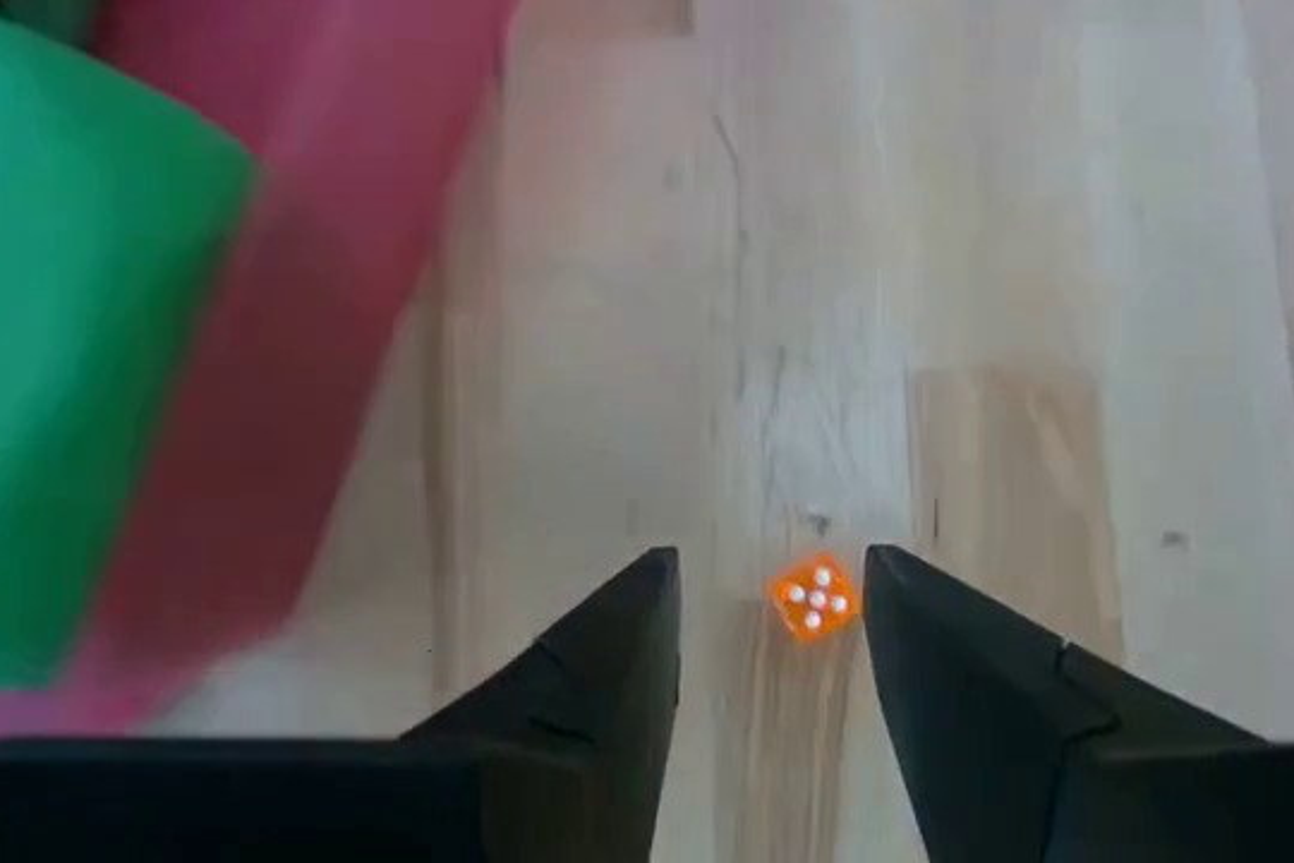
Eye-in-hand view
**Left or right: which way does the tiny orange die travel to reach the pink tray at (341, 82) in this shot?**
Left.

**Looking from the pink tray at (341, 82) in the image, is the tiny orange die up or down?**
Down.

